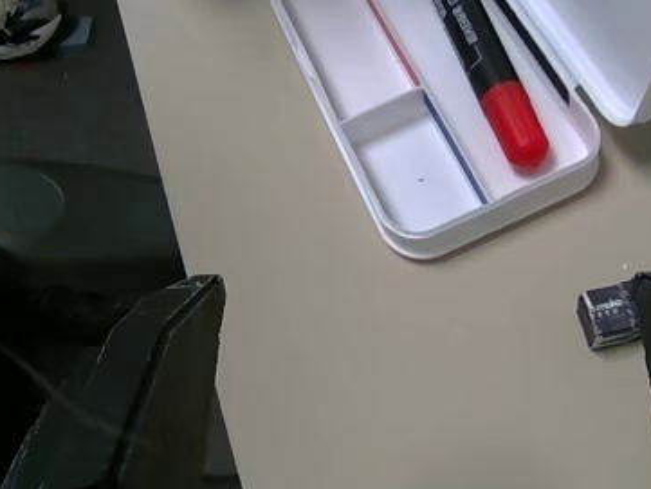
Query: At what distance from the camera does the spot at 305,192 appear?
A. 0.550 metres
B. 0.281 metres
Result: B. 0.281 metres
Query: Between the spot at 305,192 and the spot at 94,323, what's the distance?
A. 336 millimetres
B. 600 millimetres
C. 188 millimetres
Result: A. 336 millimetres
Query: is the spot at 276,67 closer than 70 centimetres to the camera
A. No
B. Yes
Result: B. Yes
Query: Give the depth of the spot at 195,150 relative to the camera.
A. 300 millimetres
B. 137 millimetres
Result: A. 300 millimetres
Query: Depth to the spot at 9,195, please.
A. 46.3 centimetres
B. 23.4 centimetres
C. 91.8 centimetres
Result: A. 46.3 centimetres
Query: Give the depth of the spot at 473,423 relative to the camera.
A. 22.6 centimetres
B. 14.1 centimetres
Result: A. 22.6 centimetres
